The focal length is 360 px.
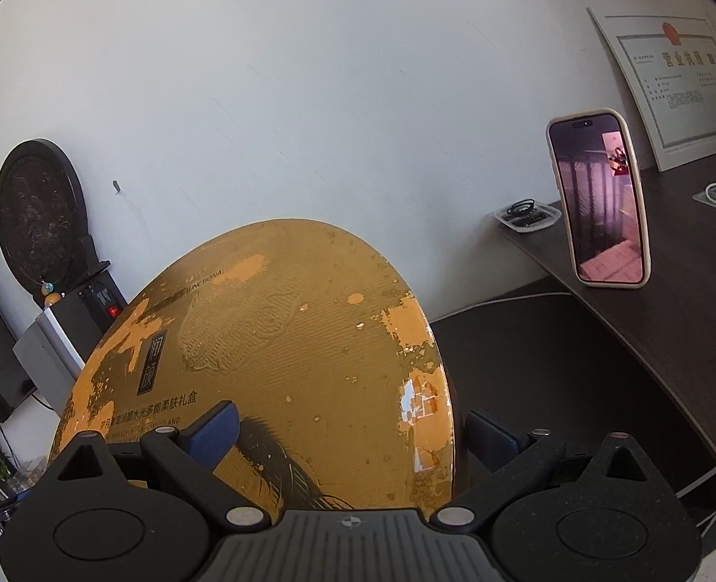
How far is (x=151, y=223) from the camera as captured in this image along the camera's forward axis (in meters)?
0.611

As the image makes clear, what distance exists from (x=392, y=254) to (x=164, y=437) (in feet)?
1.784

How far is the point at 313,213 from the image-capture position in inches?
23.13

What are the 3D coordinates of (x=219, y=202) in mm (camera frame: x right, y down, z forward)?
(-243, -159, 590)

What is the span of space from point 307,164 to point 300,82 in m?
0.141

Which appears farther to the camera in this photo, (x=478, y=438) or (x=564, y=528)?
(x=478, y=438)

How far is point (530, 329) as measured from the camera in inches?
19.42

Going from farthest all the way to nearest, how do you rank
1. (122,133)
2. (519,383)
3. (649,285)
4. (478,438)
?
1. (122,133)
2. (519,383)
3. (649,285)
4. (478,438)

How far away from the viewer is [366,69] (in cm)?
48.6

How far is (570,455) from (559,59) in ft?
2.067

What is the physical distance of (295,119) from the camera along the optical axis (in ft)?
1.729

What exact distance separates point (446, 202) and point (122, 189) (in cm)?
61.2

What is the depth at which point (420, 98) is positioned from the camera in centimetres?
49.8

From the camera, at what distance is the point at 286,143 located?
544 millimetres

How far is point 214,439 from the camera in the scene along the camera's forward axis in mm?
104

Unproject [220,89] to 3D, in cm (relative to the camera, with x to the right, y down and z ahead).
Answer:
(-22.7, -34.6, 50.8)

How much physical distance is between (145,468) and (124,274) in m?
0.736

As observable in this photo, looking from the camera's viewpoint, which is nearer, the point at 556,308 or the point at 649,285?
the point at 649,285

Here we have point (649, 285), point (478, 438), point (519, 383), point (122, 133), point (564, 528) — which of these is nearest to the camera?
point (564, 528)

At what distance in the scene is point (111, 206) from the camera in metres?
0.598

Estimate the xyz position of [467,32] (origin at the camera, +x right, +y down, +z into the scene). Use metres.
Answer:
(0.173, -0.413, 0.442)

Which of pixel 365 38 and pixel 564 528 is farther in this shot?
pixel 365 38

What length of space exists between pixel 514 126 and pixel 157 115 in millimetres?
616
